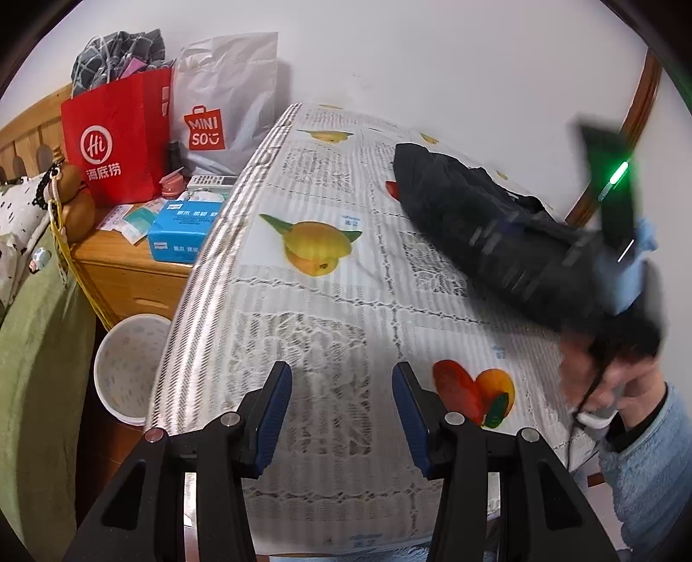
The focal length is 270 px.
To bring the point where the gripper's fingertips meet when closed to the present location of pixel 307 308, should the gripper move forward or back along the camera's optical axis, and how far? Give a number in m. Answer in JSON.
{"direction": "forward", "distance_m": 0.029}

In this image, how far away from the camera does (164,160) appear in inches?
15.50

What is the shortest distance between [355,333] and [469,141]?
2.181 feet

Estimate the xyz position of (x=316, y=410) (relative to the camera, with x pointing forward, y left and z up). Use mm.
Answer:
(126, 13, -56)

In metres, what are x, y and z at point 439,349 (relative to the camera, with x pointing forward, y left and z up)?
(0.171, -0.066, -0.034)

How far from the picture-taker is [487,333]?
0.633 feet

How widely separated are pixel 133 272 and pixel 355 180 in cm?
38.0

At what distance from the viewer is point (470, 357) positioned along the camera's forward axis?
0.572 feet

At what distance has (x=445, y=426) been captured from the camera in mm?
71

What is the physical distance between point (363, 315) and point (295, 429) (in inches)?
3.23

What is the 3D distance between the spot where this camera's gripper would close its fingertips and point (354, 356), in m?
0.020

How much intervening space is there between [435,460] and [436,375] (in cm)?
10.2

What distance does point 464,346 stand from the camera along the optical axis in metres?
0.178

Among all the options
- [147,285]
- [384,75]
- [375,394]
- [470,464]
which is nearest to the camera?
[470,464]

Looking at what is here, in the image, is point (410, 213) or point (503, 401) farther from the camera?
point (410, 213)

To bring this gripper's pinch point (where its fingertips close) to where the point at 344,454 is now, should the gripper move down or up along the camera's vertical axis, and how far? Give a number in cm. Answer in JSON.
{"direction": "down", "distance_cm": 4.1}

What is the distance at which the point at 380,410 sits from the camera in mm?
133

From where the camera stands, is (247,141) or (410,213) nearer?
(410,213)

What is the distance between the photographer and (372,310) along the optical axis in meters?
0.173

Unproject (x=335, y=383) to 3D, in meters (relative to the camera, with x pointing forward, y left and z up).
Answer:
(0.137, 0.004, -0.045)

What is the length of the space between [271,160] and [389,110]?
417 mm

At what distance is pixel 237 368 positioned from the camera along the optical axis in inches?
4.96

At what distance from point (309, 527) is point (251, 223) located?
7.97 inches

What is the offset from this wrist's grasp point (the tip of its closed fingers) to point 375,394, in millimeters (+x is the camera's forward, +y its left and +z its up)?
(8, -18, -17)

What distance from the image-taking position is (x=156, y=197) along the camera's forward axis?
1.348 ft

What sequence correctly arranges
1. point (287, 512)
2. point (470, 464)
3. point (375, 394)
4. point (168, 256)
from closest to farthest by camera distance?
point (470, 464) → point (287, 512) → point (375, 394) → point (168, 256)

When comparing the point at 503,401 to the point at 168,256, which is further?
the point at 168,256
